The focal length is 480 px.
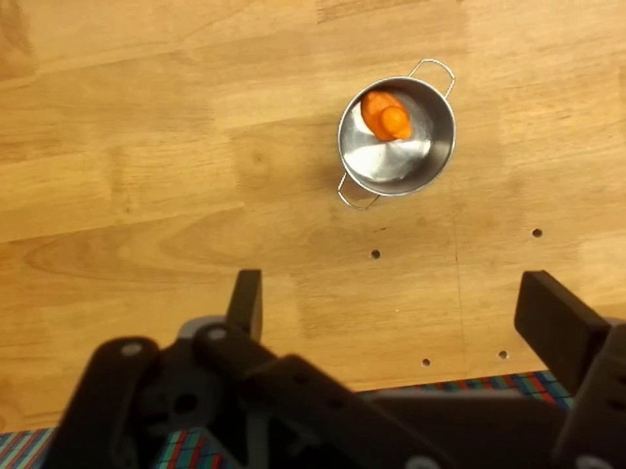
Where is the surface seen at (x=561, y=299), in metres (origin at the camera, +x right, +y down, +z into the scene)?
(0.070, 0.018, 0.137)

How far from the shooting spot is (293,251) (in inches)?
19.16

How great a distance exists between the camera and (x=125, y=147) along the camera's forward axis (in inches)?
18.23

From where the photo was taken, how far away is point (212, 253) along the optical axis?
488 mm

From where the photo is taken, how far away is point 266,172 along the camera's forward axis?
1.532 feet

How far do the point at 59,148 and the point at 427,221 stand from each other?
0.370 m

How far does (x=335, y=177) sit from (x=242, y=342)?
0.368m

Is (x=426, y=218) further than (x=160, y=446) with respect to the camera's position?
Yes

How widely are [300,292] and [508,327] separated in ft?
0.720

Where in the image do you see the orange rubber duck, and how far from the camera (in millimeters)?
(385, 118), 420 millimeters

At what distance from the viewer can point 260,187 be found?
0.471 m

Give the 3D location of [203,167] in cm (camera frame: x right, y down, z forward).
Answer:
(-10.7, -6.6, 46.7)

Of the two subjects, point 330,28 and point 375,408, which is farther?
point 330,28

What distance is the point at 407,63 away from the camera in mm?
441

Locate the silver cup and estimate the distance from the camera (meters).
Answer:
(438, 133), 0.430 meters

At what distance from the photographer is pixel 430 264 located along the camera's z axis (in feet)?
1.601

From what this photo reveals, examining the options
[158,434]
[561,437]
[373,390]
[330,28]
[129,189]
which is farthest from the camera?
[373,390]

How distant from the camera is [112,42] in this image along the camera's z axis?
44.0 centimetres

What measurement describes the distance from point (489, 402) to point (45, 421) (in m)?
0.588
